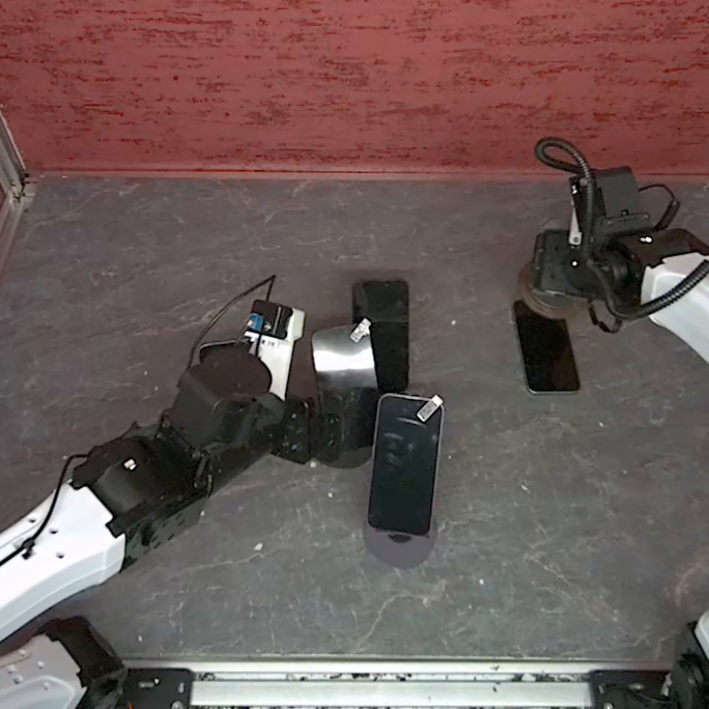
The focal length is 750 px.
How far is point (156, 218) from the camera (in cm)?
118.7
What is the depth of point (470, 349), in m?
1.03
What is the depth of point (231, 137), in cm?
120.7
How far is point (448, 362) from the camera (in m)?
1.02
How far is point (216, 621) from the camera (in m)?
0.81
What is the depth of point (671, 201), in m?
0.73
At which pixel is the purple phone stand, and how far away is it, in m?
(401, 548), 0.860 m
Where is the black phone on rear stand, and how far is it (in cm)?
(388, 304), 93.8 cm
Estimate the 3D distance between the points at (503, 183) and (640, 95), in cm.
24.6
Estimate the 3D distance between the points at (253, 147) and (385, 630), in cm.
73.5
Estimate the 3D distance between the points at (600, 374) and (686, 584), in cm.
27.1
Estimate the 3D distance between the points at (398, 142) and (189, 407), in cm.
72.9
